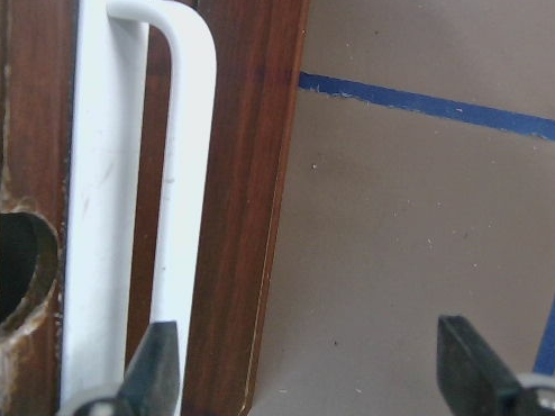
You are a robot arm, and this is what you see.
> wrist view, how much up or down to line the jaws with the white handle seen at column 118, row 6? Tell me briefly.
Looks like 9.9 centimetres up.
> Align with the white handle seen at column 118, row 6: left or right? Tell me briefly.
Going by the photo, left.
